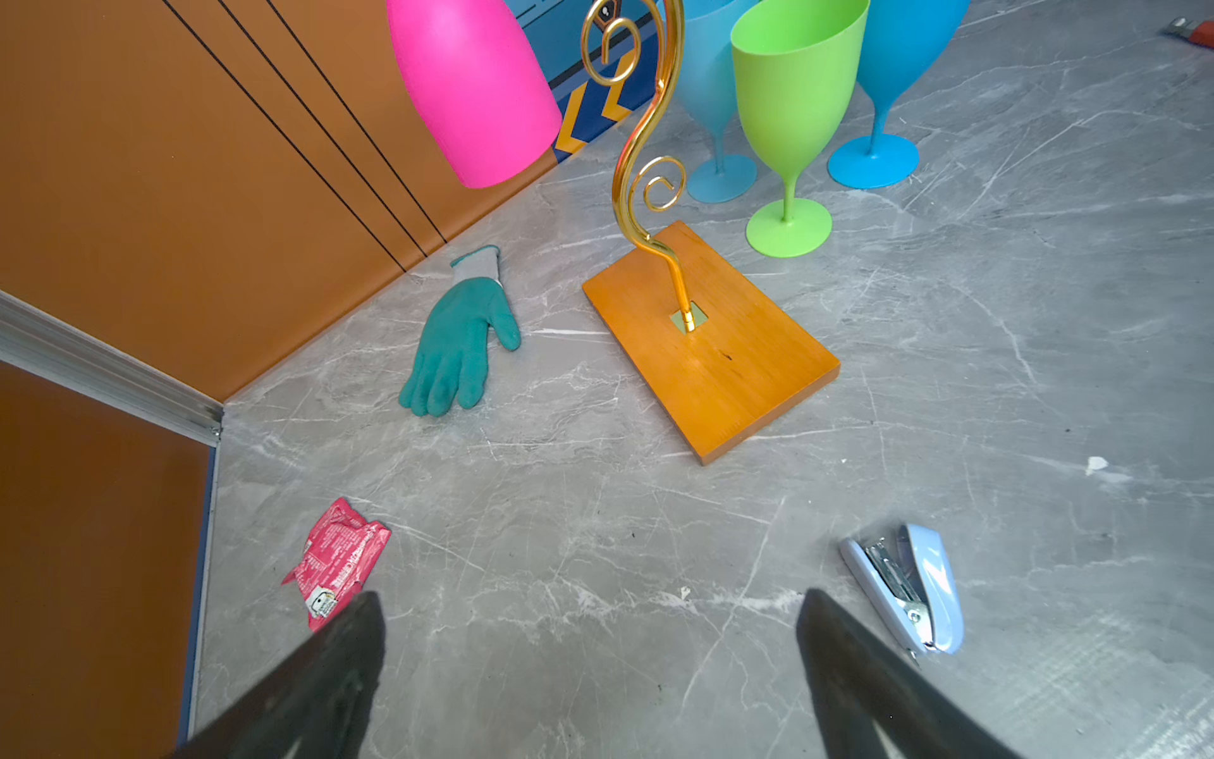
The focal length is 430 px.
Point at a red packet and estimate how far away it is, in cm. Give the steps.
Location: (338, 565)
Edge pixels: (304, 551), (364, 584)
Size in pixels = sqrt((364 - 304)^2 + (584 - 551)^2) = 68 px
Real size ≈ 6.3 cm
Distance from the camera = focal length * real size / size in pixels = 430 * 6.3 / 68 = 39.8 cm
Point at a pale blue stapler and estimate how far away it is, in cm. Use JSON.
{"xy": [909, 592], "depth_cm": 22.9}
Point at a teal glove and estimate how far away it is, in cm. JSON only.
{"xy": [460, 341], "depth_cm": 45.6}
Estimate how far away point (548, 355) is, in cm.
42.9
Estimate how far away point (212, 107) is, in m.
0.437
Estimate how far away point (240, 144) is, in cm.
46.5
